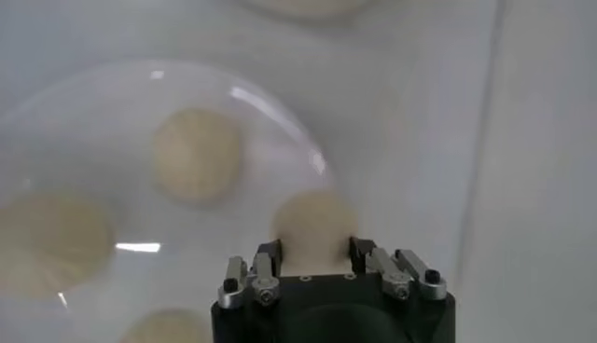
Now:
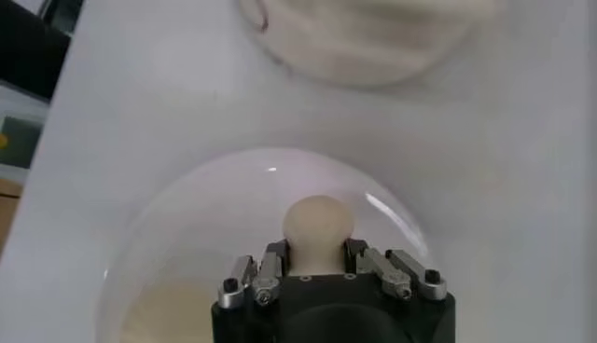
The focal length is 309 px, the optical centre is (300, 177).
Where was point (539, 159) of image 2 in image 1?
[444, 117]
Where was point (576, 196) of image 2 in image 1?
[468, 153]
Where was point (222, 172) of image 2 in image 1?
[124, 82]
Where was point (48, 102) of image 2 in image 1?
out of view
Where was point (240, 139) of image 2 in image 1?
[150, 51]
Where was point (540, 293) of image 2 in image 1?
[427, 233]
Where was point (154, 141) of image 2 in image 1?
[39, 34]
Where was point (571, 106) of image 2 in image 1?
[476, 74]
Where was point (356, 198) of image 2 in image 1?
[271, 129]
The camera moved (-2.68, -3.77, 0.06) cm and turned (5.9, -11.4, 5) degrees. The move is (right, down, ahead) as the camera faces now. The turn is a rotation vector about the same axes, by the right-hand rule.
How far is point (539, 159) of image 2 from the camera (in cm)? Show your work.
Match in image 1: (444, 117)
Lens distortion: small
Without the rotation = (444, 117) rotated by (-5.9, 11.4, -5) degrees = (519, 128)
Disparity in y = 128 − 159 = -31 px
Pixels from centre = 128 − 177 = -49 px
Depth = (focal length × move down − pixels from centre × move ahead) ÷ disparity = (309 × (-3.77) − (-49) × 0.06) ÷ (-31) = (-1164.93 − (-2.94)) ÷ (-31) = -1161.99 ÷ (-31) = 37.5 cm
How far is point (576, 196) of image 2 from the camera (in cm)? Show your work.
Match in image 1: (468, 153)
Lens distortion: small
Without the rotation = (468, 153) rotated by (-5.9, 11.4, -5) degrees = (555, 164)
Disparity in y = 164 − 196 = -32 px
Pixels from centre = 164 − 177 = -13 px
Depth = (focal length × move down − pixels from centre × move ahead) ÷ disparity = (309 × (-3.77) − (-13) × 0.06) ÷ (-32) = (-1164.93 − (-0.78)) ÷ (-32) = -1164.15 ÷ (-32) = 36.4 cm
